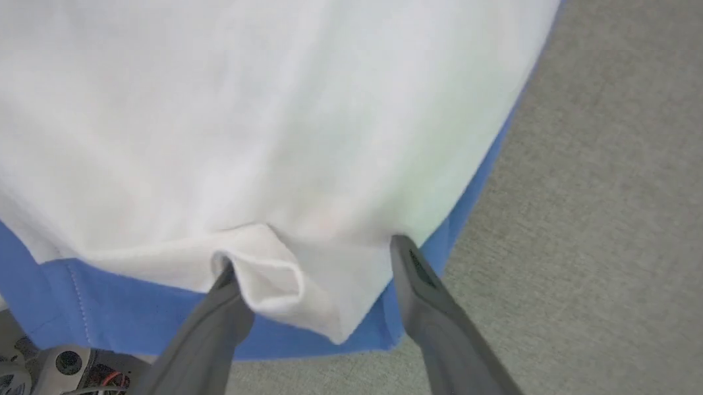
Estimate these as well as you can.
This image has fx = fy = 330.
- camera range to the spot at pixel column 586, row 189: 5 inches
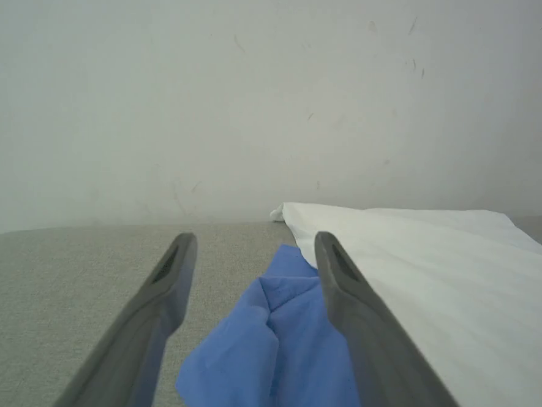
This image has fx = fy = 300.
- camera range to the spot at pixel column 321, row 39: 15 inches
